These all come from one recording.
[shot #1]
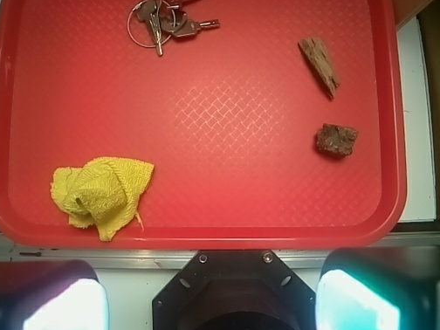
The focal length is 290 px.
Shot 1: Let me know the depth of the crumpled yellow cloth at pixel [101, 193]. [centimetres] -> 24
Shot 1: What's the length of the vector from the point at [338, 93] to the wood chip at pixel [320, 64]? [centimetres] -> 3
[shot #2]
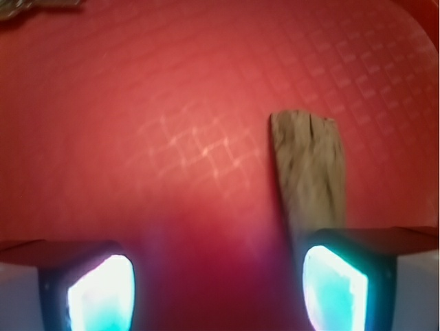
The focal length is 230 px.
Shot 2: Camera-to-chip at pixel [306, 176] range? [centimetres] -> 8
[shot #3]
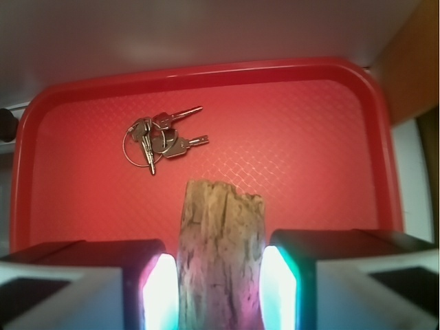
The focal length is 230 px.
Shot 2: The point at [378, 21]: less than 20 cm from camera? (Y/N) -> Y
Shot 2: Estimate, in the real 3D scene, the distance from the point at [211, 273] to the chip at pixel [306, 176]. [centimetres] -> 5
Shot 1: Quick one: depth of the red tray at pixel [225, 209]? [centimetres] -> 29
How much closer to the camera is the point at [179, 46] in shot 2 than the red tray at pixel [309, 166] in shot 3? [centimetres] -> 14
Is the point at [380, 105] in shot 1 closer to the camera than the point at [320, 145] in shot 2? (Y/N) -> N
